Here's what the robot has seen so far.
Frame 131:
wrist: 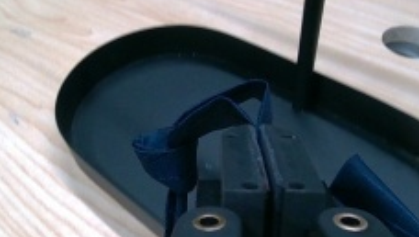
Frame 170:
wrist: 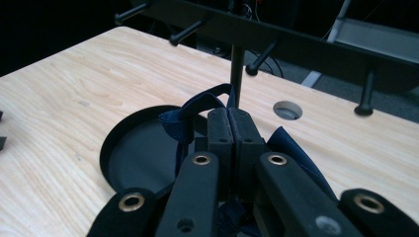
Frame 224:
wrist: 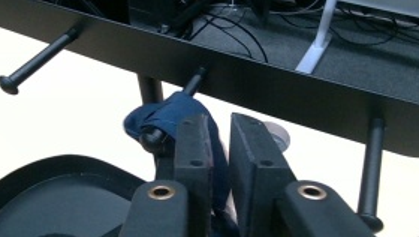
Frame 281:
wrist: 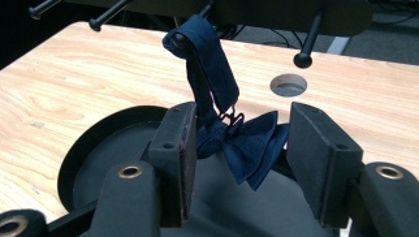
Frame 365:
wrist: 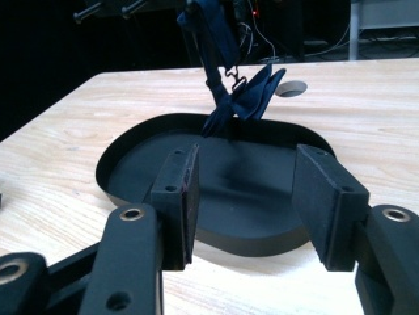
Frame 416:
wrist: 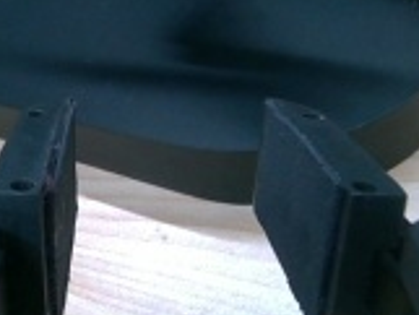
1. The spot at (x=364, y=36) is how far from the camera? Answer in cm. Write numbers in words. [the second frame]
One hundred twenty-six centimetres.
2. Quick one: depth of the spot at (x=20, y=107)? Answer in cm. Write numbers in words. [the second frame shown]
Forty centimetres.
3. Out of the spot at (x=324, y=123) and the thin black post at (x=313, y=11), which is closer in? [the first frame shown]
The thin black post at (x=313, y=11).
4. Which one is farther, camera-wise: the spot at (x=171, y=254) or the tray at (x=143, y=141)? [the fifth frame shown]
The tray at (x=143, y=141).
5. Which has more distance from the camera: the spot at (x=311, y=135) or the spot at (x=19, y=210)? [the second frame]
The spot at (x=311, y=135).
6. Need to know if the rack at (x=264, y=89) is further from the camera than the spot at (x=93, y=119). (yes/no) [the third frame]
No.
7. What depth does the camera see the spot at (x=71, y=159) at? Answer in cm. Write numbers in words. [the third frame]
Thirty centimetres.
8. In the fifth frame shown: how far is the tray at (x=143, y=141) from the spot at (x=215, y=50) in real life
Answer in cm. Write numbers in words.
Twenty-two centimetres.
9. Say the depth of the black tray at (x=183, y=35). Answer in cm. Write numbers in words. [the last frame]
Twenty-eight centimetres.
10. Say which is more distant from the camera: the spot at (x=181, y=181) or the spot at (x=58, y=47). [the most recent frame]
The spot at (x=58, y=47).
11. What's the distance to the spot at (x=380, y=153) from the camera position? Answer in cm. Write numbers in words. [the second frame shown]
Thirty-one centimetres.
